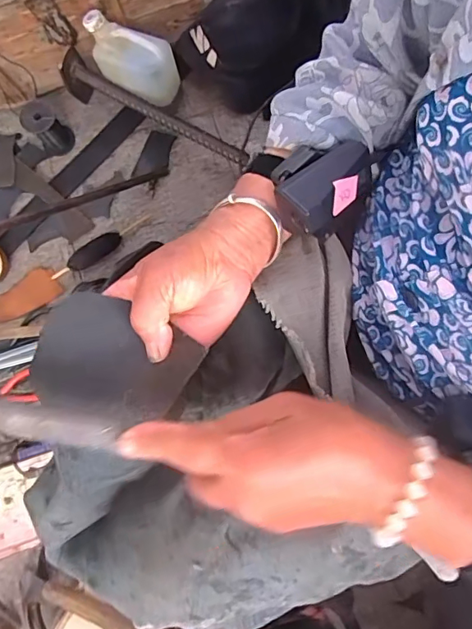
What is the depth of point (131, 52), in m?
0.699
